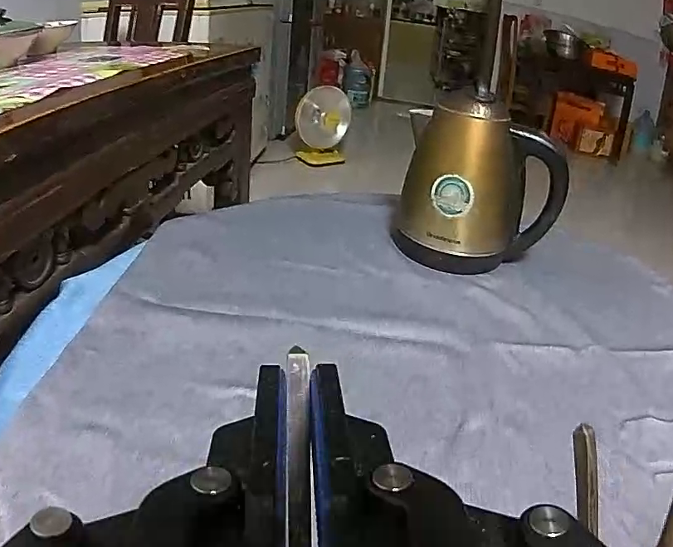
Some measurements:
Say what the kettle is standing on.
a grey cloth

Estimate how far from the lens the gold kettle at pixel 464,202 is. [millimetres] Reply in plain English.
598mm or so.

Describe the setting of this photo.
It is an indoor room in a home, with a tiled floor and wooden furniture.

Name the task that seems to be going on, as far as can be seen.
gripping a thin metal stick

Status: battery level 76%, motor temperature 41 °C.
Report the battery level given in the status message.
The battery level is 76%.

